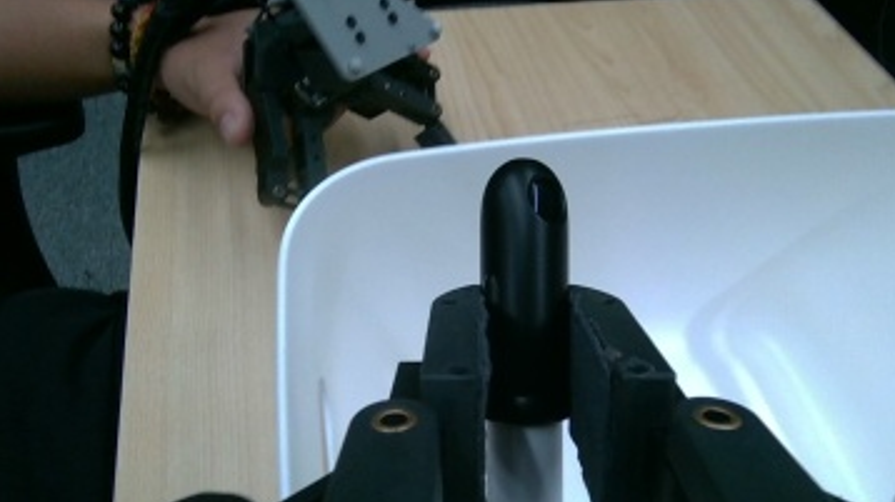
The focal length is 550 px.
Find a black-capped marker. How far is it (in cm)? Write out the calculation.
Pixel: (526, 260)
Edge pixels: (525, 161), (525, 423)
Size in the image = 423 - 161 = 262 px
Real size ≈ 4.8 cm
Depth = focal length · real size / size in the image = 550 · 4.8 / 262 = 10.1 cm
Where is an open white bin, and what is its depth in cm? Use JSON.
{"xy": [823, 218], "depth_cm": 24.0}
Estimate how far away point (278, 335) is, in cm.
12.5
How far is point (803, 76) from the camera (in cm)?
45.6
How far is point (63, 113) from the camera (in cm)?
35.0
